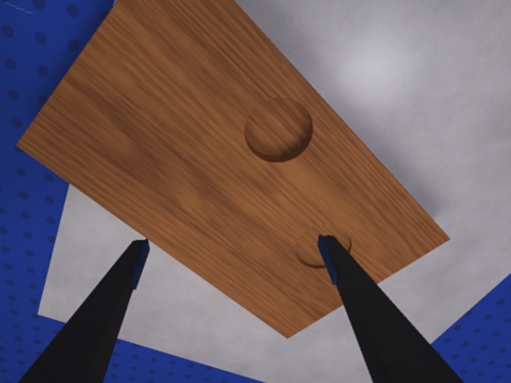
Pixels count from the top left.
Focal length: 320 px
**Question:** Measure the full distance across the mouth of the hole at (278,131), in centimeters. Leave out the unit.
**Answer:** 3.3

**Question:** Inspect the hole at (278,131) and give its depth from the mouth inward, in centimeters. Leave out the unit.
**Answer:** 0.8

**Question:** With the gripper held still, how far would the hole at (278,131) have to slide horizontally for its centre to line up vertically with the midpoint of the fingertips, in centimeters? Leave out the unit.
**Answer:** 4.0

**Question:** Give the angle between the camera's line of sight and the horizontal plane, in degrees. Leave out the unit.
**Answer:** 60

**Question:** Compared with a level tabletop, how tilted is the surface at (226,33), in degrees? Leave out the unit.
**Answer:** 0

